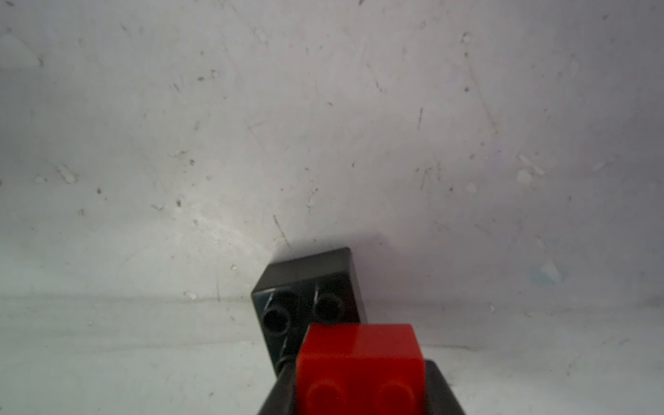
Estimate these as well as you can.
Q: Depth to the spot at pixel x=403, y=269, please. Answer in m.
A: Roughly 0.118 meters.
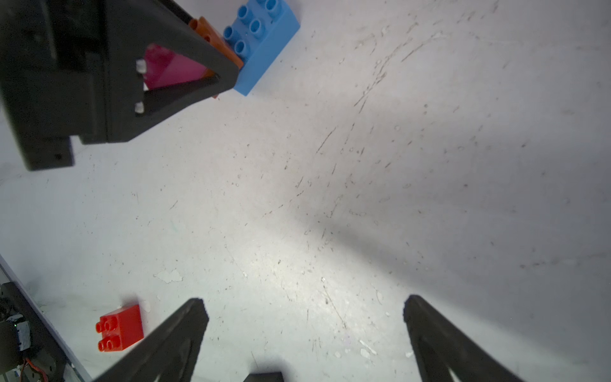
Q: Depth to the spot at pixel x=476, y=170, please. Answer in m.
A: Roughly 0.115 meters.
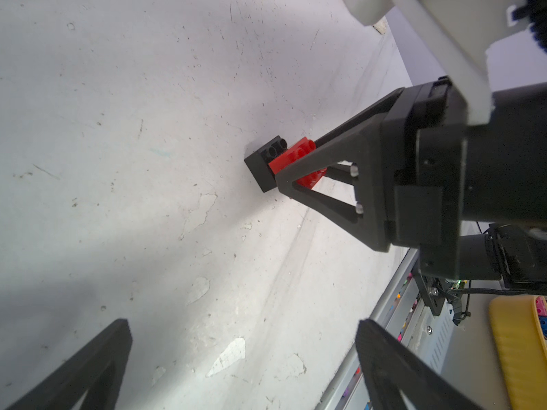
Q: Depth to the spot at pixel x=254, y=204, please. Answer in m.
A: Roughly 0.188 meters.
